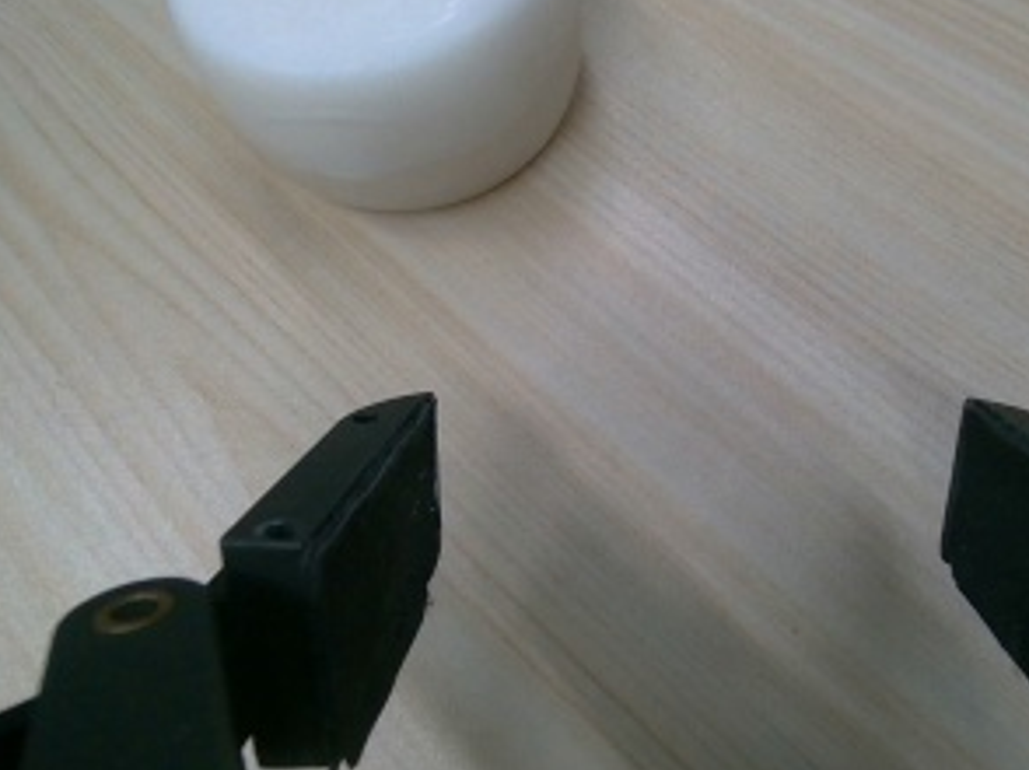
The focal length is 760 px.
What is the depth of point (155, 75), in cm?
15.6
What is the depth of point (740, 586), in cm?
11.7
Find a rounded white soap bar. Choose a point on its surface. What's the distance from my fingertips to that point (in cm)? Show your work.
Where the fingertips would meet: at (678, 428), depth: about 11.2 cm
Rounded white soap bar: at (390, 71), depth: about 11.0 cm
Ahead = object depth - fingertip depth = 11.0 - 11.2 = -0.2 cm
Right of the fingertips: about -4.2 cm
Down from the fingertips: about -5.2 cm
Total distance = sqrt(ahead^2 + right^2 + down^2) = sqrt((-0.2)^2 + (-4.2)^2 + (-5.2)^2) = 6.7 cm
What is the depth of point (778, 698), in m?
0.112
